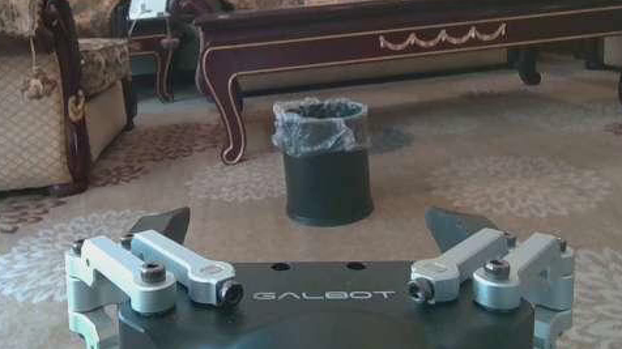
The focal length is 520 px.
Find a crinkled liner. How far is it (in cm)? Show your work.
Location: (311, 126)
Edges: (274, 129), (365, 125)
Span in pixels = sqrt((365 - 274)**2 + (129 - 125)**2) = 91 px
True span ~ 22.2 cm
Distance from the camera = focal length * true span / span in pixels = 520 * 22.2 / 91 = 126.9 cm
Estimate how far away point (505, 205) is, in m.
1.257
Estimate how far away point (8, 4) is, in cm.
135.5
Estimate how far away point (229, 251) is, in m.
1.160
